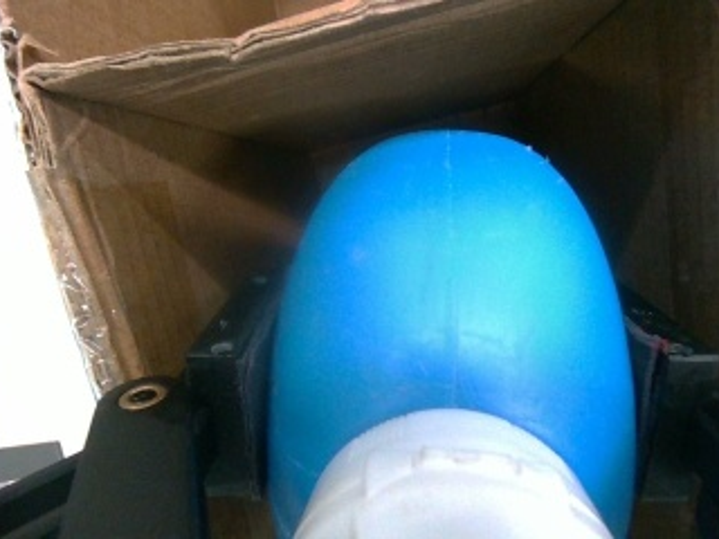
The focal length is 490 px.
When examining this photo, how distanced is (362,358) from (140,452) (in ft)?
0.098

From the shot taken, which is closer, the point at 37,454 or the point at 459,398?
the point at 459,398

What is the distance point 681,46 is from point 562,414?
66 millimetres

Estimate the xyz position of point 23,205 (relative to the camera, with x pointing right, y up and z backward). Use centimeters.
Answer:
(-18.2, 3.5, -27.1)

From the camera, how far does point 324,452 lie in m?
0.069

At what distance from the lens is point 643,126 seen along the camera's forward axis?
0.098 m

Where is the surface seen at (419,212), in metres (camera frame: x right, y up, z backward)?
(0.009, 0.009, -0.075)

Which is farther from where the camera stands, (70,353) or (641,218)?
(70,353)

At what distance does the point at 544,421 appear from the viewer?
2.55 inches

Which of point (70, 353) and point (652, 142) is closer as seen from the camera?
point (652, 142)

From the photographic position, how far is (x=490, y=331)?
67 millimetres

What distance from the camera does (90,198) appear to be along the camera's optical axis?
7.8 cm

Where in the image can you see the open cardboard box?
(162, 223)

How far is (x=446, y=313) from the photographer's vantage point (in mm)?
68

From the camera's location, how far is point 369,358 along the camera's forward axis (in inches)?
2.71

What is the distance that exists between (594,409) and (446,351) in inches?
0.92

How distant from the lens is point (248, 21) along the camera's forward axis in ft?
0.578
